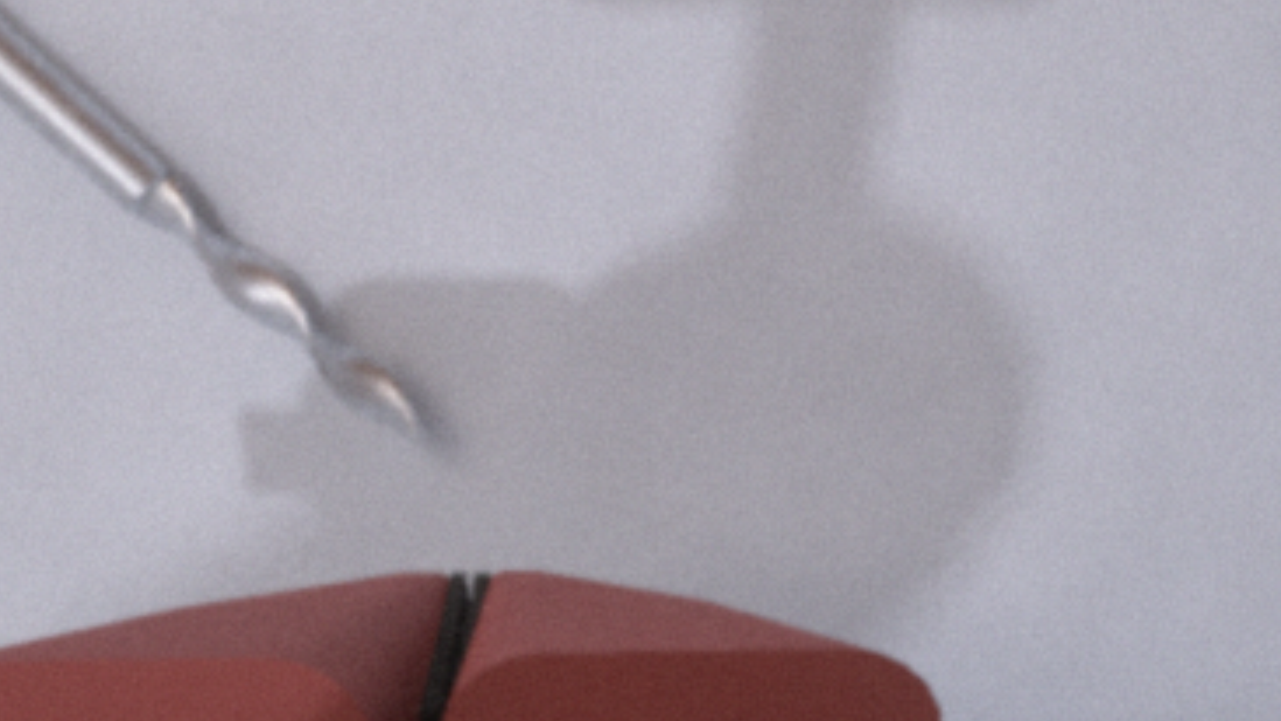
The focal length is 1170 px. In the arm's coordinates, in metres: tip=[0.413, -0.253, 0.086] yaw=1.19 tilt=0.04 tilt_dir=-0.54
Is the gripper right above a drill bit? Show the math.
Drill bit: pixel (134, 176)
Going straight down, the gripper lands at: (502, 460)
Error right in the picture ~ -0.042 m
Error up in the picture ~ 0.039 m
Picture right, in the arm's axes = (cos(yaw), sin(yaw)) = (cos(1.19), sin(1.19)) = (0.372, 0.928)
Picture up, in the arm's axes = (-sin(yaw), cos(yaw)) = (-0.928, 0.372)
Move = error right * picture right + error up * picture up = -0.042 * (0.372, 0.928) + 0.039 * (-0.928, 0.372) = (-0.052, -0.024) m
New position = tip + move = (0.413, -0.253) + (-0.052, -0.024) = (0.361, -0.277) m
Distance to move = sqrt((-0.052)**2 + (-0.024)**2) = 0.057 m
Lined up (within 0.02 m)? 0.057 >= 0.02, so no
